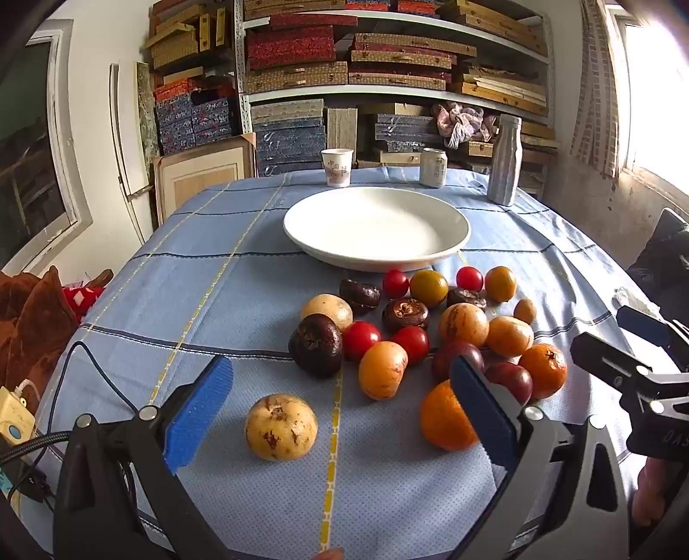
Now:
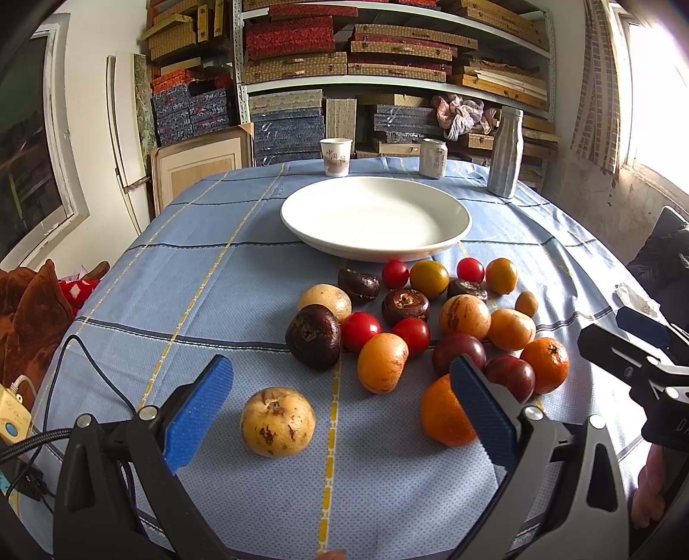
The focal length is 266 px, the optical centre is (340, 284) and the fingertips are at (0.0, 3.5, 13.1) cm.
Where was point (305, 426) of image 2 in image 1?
[307, 432]
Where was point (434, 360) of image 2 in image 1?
[433, 367]
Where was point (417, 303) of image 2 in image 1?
[417, 312]
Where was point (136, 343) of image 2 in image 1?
[142, 351]
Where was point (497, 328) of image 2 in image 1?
[495, 335]
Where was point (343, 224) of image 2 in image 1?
[345, 234]
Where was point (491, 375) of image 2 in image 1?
[491, 379]
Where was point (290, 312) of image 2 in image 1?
[293, 321]
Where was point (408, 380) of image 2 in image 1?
[408, 387]
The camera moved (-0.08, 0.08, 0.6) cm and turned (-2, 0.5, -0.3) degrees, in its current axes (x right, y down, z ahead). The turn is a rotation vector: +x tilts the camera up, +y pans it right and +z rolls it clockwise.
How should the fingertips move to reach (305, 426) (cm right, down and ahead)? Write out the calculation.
Match in image 1: (307, 432)
Lens distortion: too large to triangulate
Depth ≈ 12.5 cm
Right of the camera ≈ -1.9 cm
Down from the camera ≈ 7.6 cm
Offset = (right, down, depth) - fingertips = (-1.9, 7.6, 12.5) - (0.0, 3.5, 13.1) = (-1.9, 4.1, -0.6) cm
Is that point where the fingertips would close? no
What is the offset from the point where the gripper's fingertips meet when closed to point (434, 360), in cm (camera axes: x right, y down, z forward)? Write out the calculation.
Match in image 1: (433, 367)
Lens distortion: small
Corrected for the turn = (433, 367) rotated by (2, -0.5, 0.3) degrees = (429, 357)
Shift in x = 429 - 434 = -5 px, too small to triangulate
Depth ≈ 17.3 cm
Right of the camera ≈ 6.6 cm
Down from the camera ≈ 5.4 cm
Offset = (right, down, depth) - fingertips = (6.6, 5.4, 17.3) - (0.0, 3.5, 13.1) = (6.6, 1.9, 4.2) cm
Is that point where the fingertips would close? no
